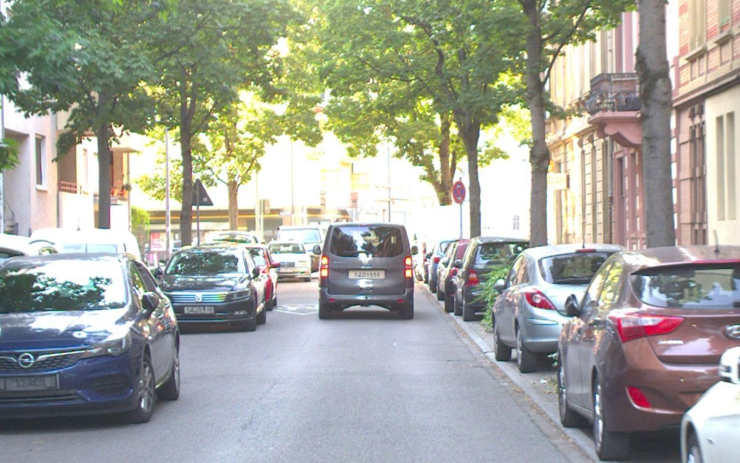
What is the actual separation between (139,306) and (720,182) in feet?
78.2

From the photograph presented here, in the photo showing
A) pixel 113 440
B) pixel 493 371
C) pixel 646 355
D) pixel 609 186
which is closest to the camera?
pixel 646 355

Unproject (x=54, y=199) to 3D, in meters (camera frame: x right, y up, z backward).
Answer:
(-7.94, 0.80, -50.92)

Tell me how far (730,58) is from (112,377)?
23.7 m

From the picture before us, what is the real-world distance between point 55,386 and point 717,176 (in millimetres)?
25197

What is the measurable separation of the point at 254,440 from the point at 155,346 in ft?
6.16

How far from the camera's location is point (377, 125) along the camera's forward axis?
2755 inches

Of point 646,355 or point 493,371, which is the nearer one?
point 646,355

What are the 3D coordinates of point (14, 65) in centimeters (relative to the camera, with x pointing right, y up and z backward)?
(-302, 140, -1717)

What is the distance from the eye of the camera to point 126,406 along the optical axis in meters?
16.7

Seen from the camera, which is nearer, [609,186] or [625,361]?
[625,361]

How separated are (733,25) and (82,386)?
2355 centimetres

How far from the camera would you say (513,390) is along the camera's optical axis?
20886 mm

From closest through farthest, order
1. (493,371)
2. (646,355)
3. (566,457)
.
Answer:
1. (646,355)
2. (566,457)
3. (493,371)

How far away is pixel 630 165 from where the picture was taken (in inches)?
2094

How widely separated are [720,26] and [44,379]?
25602 mm

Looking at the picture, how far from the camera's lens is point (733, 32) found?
37.7 metres

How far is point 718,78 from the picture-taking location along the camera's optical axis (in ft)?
129

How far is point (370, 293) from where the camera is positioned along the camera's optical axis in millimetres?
38319

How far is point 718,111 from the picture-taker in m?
39.2

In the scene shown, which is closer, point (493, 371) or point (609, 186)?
point (493, 371)

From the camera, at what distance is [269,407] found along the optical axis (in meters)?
18.5

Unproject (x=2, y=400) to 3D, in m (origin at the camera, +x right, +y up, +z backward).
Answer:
(-3.03, -1.38, -16.62)
